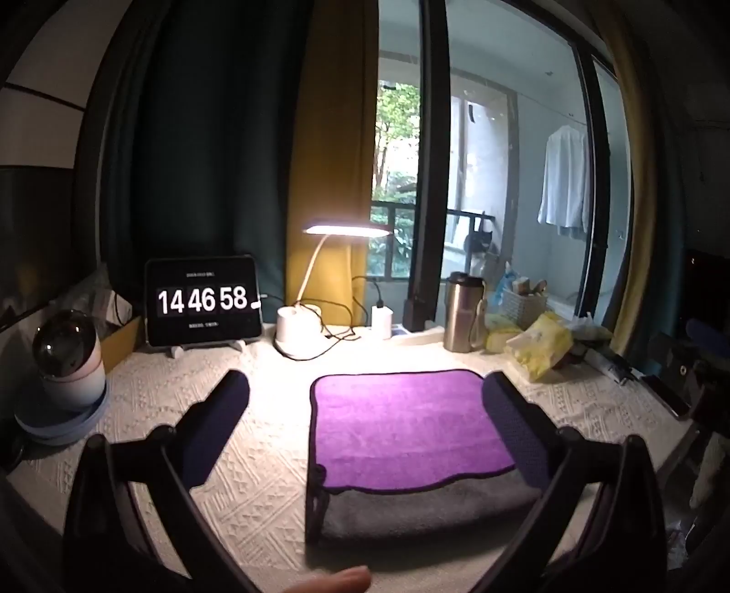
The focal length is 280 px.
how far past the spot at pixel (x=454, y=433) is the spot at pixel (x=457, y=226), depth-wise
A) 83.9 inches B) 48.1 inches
A
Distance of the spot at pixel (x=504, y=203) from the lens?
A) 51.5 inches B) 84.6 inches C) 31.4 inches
B
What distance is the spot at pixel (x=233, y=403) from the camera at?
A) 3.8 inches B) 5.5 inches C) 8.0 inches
A
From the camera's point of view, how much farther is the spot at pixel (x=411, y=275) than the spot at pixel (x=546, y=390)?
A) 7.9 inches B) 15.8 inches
B
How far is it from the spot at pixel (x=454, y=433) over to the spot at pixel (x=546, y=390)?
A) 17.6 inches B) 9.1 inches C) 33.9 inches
B
